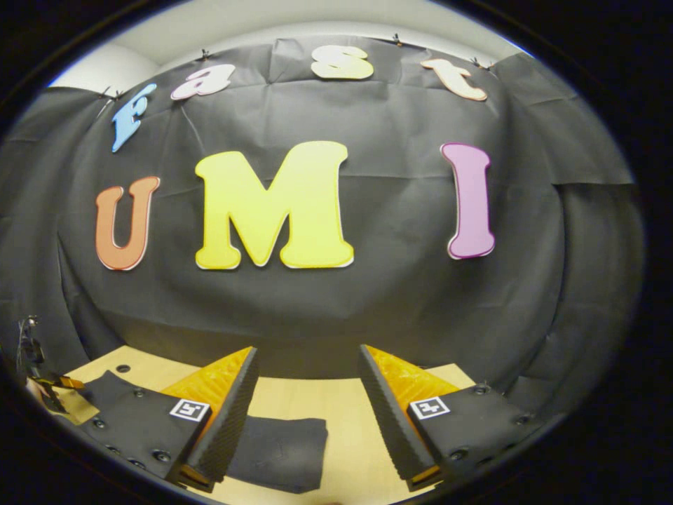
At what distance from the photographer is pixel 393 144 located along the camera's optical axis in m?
0.457

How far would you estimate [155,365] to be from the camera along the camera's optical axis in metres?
0.459

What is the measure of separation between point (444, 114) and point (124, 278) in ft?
3.446

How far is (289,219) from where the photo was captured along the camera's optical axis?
438 mm

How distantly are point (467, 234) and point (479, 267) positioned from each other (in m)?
0.105

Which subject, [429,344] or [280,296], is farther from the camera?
[429,344]

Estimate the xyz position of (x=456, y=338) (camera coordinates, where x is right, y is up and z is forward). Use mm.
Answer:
(332, -255, 508)

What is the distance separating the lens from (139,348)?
0.494 metres

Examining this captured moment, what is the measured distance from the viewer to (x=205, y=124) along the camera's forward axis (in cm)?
42.7

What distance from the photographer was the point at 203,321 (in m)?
0.446

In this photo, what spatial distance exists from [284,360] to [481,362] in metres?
0.579

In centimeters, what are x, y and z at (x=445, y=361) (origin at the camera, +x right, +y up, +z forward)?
(32.7, -34.7, 52.5)

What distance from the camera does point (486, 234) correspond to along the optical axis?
0.452 metres

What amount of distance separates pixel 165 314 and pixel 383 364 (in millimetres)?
586

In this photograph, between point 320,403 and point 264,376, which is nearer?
point 320,403

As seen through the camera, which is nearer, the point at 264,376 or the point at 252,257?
the point at 252,257

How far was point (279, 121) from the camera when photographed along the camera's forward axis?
44.2cm
